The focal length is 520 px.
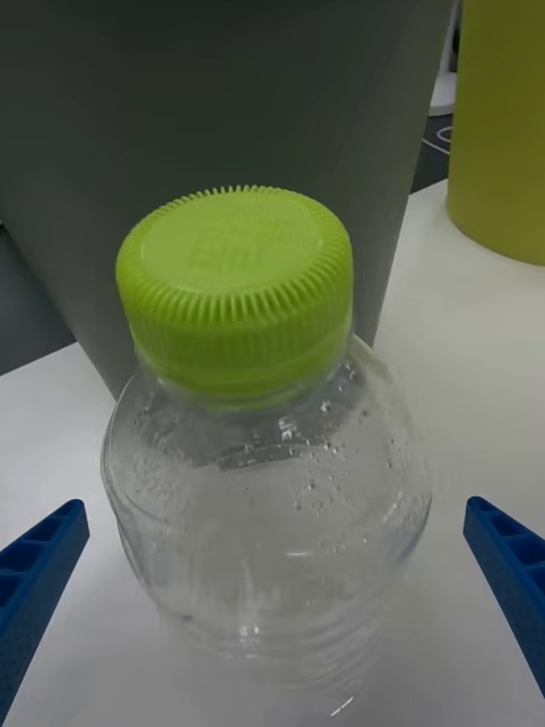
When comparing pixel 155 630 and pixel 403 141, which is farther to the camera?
pixel 155 630

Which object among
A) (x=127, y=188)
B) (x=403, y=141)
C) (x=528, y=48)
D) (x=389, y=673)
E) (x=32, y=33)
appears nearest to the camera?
(x=32, y=33)

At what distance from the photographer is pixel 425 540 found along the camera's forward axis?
0.808 feet

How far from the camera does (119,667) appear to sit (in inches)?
8.58

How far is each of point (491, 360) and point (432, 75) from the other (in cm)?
19.8

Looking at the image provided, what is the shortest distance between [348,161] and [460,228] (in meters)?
0.299

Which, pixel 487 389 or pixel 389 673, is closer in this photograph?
pixel 389 673

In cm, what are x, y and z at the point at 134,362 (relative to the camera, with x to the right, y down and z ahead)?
(-5.9, 0.0, 22.2)

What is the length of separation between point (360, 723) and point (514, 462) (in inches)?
5.84

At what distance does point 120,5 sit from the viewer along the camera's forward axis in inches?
4.24

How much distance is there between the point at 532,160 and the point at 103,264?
0.296m

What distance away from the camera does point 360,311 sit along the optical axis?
23.7 cm

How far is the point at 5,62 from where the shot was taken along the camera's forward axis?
12.0 centimetres

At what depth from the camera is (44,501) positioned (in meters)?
0.276

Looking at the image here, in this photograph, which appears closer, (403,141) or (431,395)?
(403,141)

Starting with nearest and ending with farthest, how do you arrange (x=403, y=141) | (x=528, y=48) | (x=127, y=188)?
1. (x=127, y=188)
2. (x=403, y=141)
3. (x=528, y=48)

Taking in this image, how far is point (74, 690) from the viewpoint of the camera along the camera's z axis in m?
0.213

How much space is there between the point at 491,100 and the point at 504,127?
19 mm

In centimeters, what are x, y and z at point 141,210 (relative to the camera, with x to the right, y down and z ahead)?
(-3.8, -4.5, 15.1)

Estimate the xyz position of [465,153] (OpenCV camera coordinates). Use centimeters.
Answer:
(14.3, -15.6, 38.0)

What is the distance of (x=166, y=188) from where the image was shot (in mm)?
145

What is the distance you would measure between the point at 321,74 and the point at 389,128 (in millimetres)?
39

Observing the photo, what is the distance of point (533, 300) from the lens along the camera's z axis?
36.0cm
